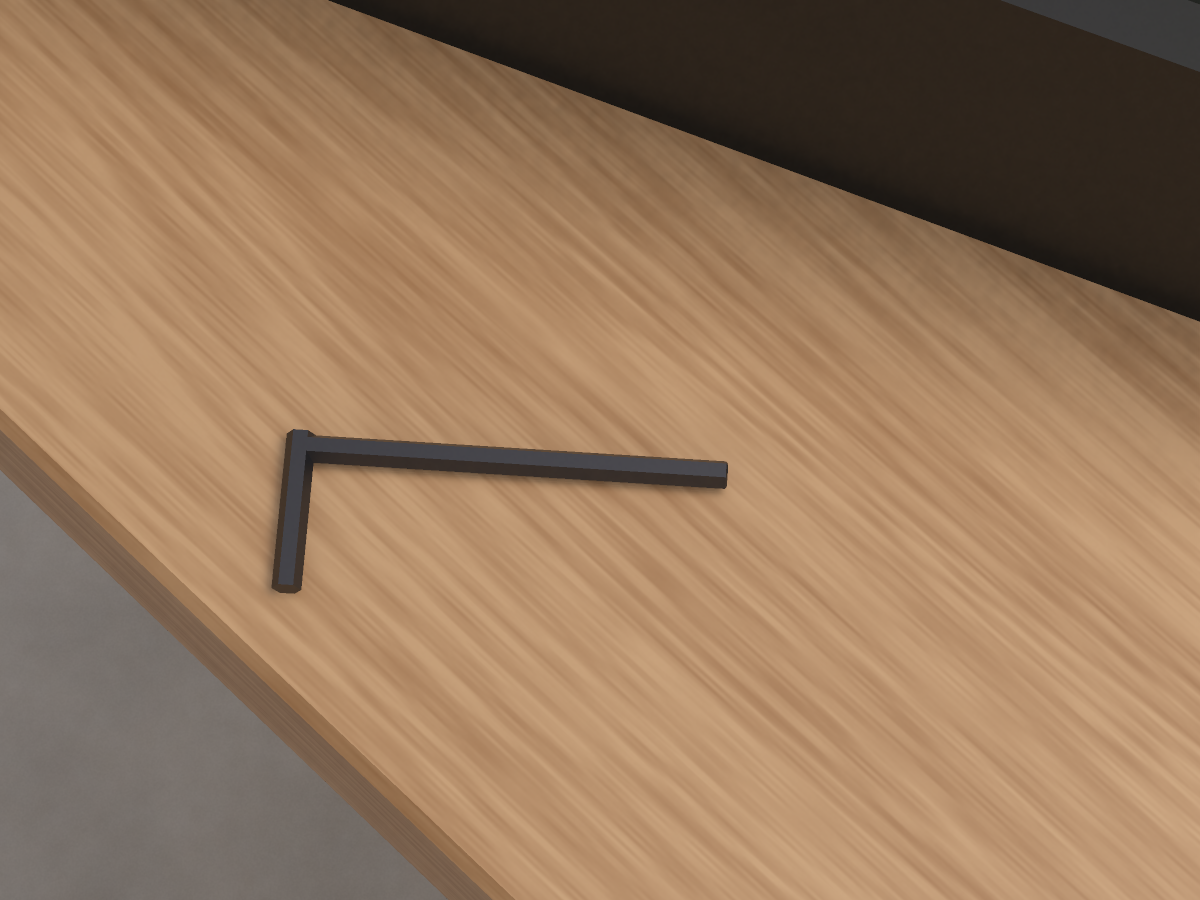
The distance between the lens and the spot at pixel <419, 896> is 124.9 centimeters.
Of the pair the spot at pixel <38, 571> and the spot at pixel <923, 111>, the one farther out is the spot at pixel <38, 571>.
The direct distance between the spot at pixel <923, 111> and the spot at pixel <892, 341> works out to 4.2 centimeters.
